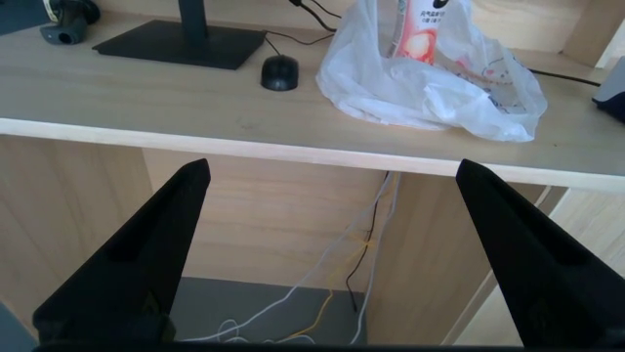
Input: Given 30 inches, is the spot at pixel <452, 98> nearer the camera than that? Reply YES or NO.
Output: YES
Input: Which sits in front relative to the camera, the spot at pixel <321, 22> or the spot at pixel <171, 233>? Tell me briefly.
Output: The spot at pixel <171, 233>, by the look of it.
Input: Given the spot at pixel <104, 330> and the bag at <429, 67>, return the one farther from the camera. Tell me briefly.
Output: Probably the bag at <429, 67>.
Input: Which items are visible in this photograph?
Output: Desk, computer mouse, plastic bag, package, monitor stand, cables.
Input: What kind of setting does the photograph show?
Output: The photograph shows an indoor workspace with a light wooden desk.
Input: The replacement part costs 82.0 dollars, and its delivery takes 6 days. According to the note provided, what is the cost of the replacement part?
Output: The replacement part costs 82.0 dollars.
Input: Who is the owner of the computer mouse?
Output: The photograph does not allow one to tell who owns the computer mouse.
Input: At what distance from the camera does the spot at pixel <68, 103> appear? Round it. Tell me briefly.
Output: Looks like 14 inches.
